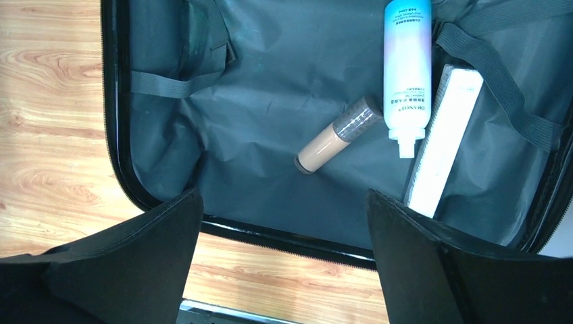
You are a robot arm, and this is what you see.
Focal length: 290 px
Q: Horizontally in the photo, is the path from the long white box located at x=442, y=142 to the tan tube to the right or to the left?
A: left
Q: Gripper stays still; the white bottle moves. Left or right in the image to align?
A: left
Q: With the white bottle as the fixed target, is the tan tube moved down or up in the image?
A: up
